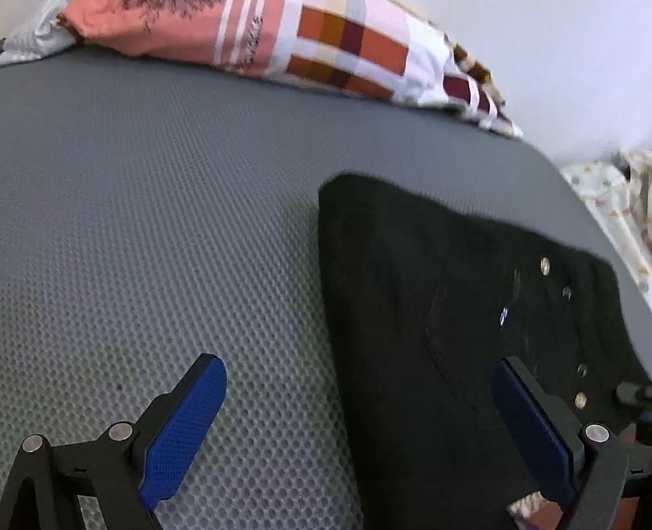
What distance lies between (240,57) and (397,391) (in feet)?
1.364

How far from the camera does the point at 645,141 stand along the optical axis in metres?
0.772

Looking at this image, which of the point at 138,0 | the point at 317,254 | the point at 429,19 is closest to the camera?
the point at 317,254

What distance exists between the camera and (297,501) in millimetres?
150

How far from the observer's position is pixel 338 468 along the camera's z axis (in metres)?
0.168

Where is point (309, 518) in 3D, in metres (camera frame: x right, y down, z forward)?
(-0.011, 0.128, 0.144)

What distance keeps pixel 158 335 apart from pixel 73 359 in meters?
0.056

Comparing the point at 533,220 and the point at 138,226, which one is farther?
the point at 533,220

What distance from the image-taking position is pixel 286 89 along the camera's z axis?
1.386 feet

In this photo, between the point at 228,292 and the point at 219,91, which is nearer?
the point at 228,292

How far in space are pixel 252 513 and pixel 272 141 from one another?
1.039 feet

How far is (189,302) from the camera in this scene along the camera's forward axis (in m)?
0.205

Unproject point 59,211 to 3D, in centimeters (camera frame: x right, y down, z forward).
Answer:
(-20.2, -3.8, 20.7)

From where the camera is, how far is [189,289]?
0.209 metres

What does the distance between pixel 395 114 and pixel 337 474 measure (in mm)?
471

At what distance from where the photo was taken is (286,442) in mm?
171

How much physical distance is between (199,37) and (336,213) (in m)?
0.318

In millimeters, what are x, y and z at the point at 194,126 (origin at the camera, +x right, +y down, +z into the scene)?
(-134, -136, 315)

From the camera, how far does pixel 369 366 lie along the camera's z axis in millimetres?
183

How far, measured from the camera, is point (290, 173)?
12.37 inches

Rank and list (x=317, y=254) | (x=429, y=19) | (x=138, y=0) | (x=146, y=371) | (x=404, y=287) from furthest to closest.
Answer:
(x=429, y=19) > (x=138, y=0) > (x=317, y=254) > (x=404, y=287) > (x=146, y=371)

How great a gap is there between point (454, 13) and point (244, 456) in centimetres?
73.9

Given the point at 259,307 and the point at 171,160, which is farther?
the point at 171,160
